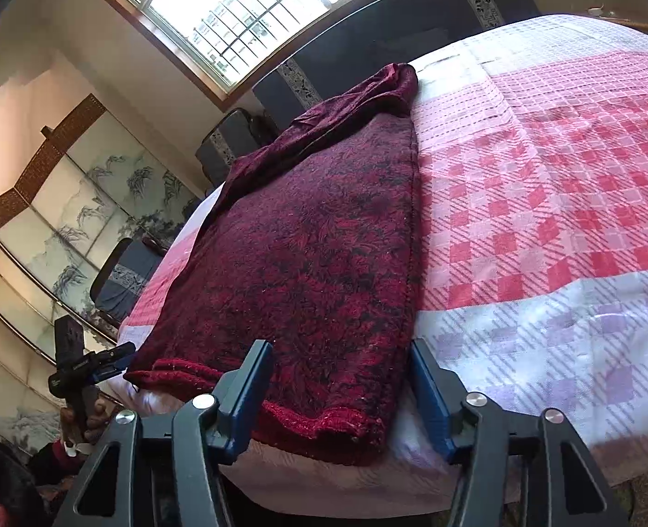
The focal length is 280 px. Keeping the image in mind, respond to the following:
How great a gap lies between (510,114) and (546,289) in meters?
0.177

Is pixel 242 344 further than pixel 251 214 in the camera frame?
No

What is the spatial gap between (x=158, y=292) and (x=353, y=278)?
0.632 m

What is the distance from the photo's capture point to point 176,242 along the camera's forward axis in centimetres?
85.4

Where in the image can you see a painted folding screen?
(64, 217)

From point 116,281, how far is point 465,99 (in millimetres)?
1889

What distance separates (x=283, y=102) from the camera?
1.421m

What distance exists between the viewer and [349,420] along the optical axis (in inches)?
3.70

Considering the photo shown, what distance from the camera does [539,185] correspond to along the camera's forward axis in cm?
12.5

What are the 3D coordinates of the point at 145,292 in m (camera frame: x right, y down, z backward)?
(-0.540, 0.083, -0.722)

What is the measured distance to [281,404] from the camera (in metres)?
0.132

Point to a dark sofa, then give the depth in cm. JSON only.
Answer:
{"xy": [386, 38], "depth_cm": 95.6}

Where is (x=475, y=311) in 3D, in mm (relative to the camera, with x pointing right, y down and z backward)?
(69, 22, -113)

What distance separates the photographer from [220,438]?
0.064m

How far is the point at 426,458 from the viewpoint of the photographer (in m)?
0.085

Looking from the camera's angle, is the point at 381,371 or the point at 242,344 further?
the point at 242,344

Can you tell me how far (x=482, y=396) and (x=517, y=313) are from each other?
0.160 ft

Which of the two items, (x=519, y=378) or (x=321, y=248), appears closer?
(x=519, y=378)

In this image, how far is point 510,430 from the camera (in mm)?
57
